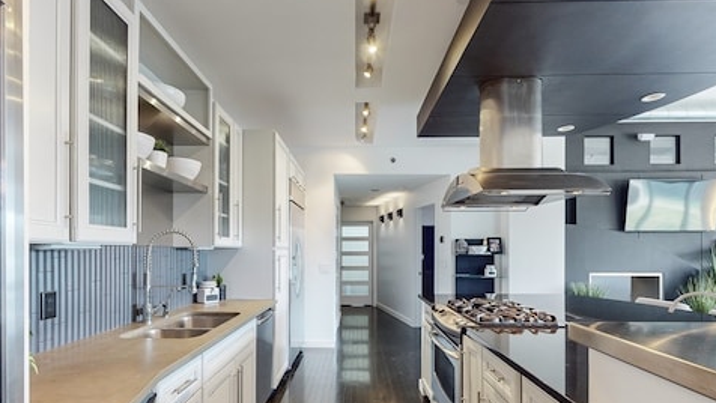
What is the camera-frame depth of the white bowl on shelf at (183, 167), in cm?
267.8
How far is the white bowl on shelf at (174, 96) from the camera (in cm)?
244.7
